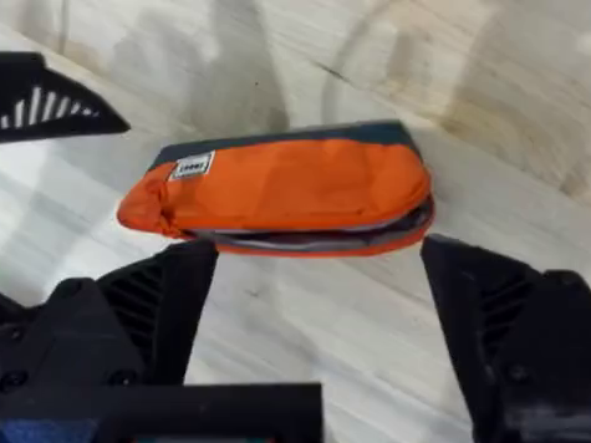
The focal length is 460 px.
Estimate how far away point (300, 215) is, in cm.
26.7
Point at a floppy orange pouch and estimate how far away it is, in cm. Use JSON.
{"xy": [316, 192], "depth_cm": 27.5}
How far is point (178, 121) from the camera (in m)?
0.374
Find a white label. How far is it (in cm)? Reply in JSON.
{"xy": [192, 166], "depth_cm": 33.0}
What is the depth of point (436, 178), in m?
0.340
